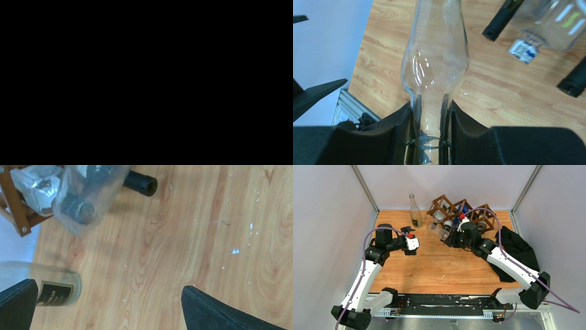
Q: What's the depth to the rack at (x=10, y=184), in millimeters? Leave out the unit.
A: 364
Q: In the left-right direction, how far is the rack at (x=10, y=184) from the fingers, in millimeters? Leave out the unit. Positive means right.
A: -149
